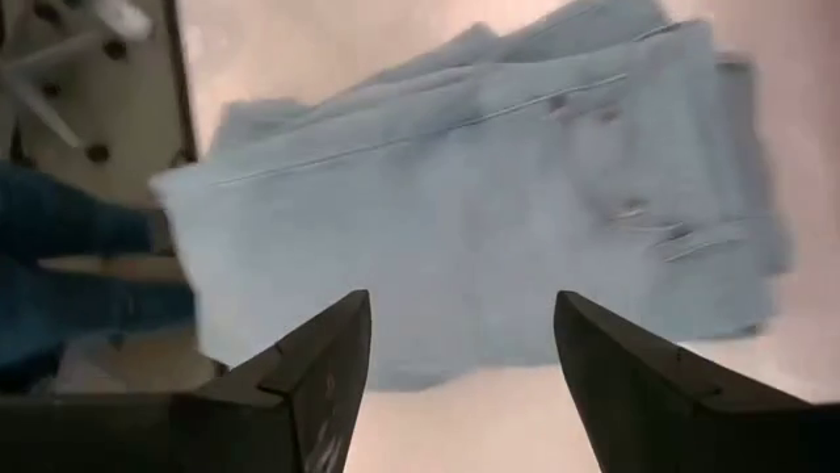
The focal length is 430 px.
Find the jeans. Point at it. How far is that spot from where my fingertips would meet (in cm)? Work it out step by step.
Where the fingertips would meet: pixel (464, 312), depth ≈ 10.9 cm
Jeans: pixel (486, 199), depth ≈ 34.8 cm
Forward = object depth − fingertip depth = 34.8 − 10.9 = 23.9 cm
Right of the fingertips ≈ 4.1 cm
Down from the fingertips ≈ -5.2 cm
Straight-line distance = √(forward² + right² + down²) = √(23.9² + 4.1² + (-5.2)²) = 24.8 cm
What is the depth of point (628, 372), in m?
0.07
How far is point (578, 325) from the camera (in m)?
0.09
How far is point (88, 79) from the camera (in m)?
1.63
